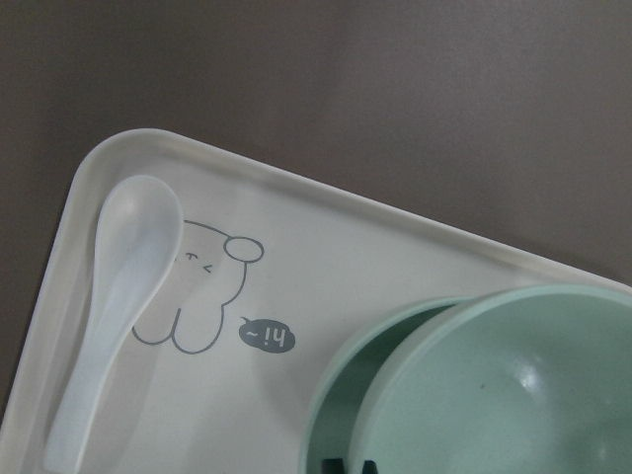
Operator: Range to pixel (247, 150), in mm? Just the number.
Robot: 223
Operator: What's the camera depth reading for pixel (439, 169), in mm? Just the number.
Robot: 237
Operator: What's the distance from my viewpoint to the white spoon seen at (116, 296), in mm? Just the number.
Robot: 207
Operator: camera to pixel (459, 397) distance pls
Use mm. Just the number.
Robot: 194
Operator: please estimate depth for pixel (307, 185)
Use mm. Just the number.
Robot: 222
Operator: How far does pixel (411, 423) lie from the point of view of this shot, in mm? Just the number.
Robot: 190
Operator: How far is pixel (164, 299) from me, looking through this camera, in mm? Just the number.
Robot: 221
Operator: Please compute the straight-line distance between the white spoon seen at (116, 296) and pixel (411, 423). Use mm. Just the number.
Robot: 140
